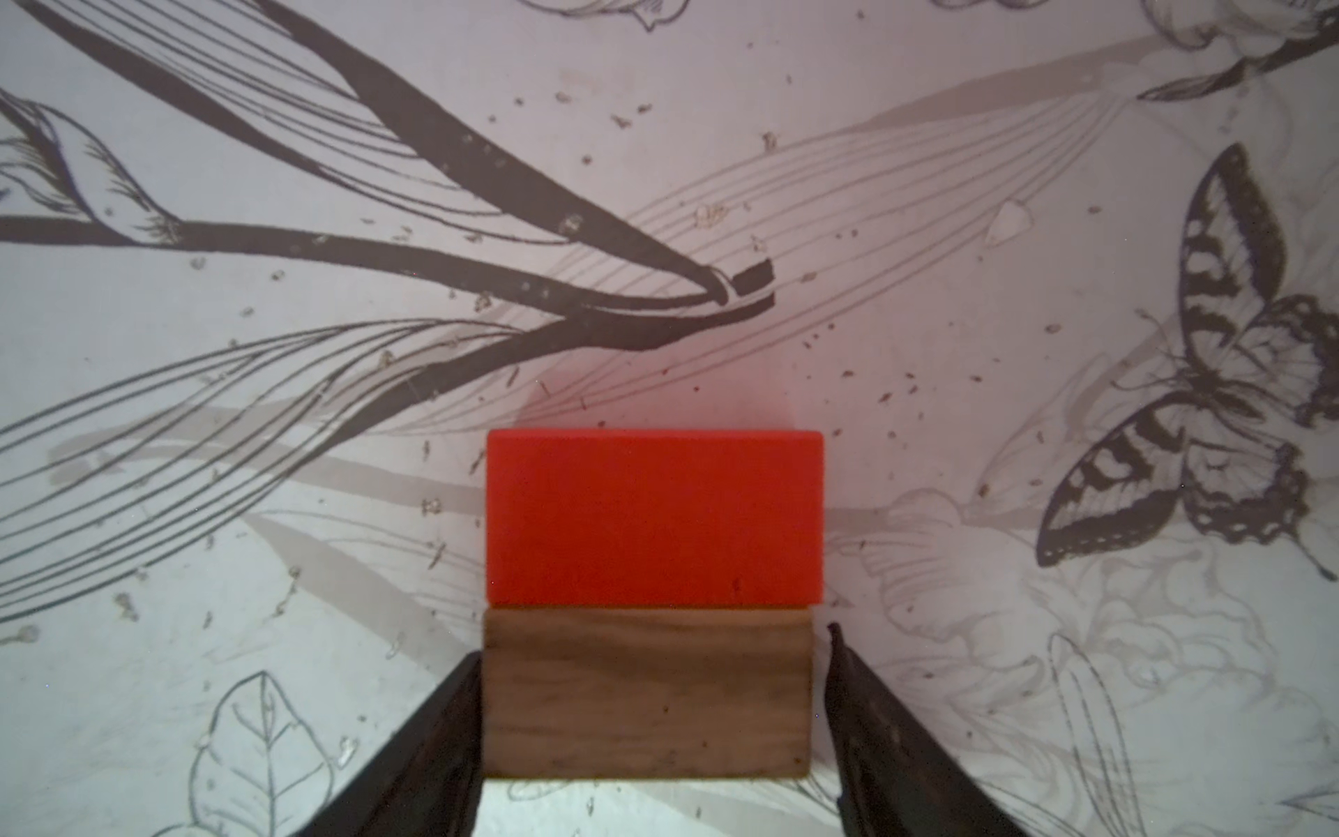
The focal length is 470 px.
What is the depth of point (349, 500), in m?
0.098
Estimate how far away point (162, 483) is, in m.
0.097
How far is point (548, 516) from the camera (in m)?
0.084
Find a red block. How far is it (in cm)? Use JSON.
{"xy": [630, 518], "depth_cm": 8.4}
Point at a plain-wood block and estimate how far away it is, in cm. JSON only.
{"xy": [616, 692], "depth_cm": 8.4}
